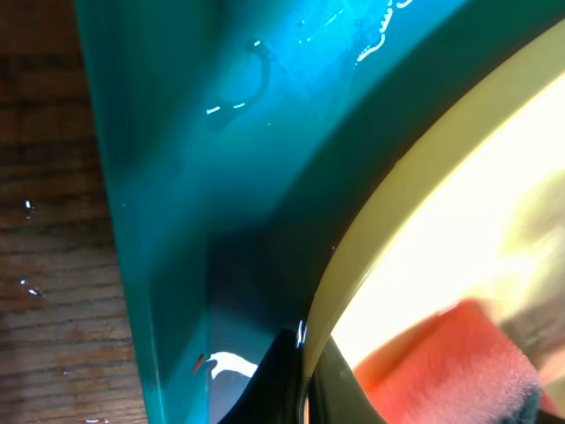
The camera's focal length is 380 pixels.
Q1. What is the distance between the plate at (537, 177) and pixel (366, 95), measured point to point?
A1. 4.7 centimeters

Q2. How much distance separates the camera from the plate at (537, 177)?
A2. 8.0 centimeters

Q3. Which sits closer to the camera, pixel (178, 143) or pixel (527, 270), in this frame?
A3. pixel (178, 143)

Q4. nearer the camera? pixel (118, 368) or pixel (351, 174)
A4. pixel (351, 174)

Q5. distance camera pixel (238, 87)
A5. 5.7 centimeters

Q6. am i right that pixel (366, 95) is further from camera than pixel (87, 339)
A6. nope

